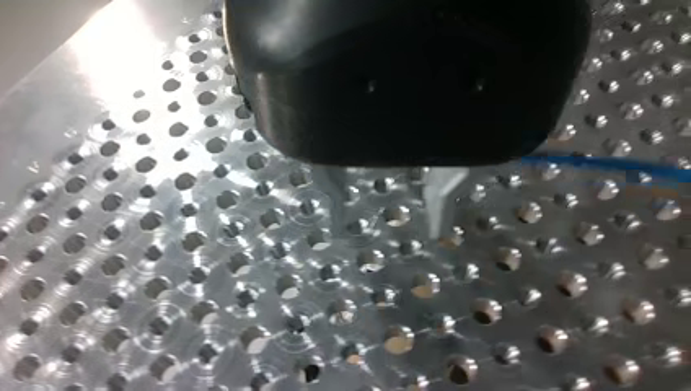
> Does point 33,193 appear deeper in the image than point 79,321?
yes
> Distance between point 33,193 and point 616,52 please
9.4 inches
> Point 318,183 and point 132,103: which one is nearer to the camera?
point 318,183
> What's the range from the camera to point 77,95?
8.7 inches
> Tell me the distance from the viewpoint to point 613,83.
7.7 inches
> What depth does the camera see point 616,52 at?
8.1 inches
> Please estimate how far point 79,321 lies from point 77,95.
4.3 inches
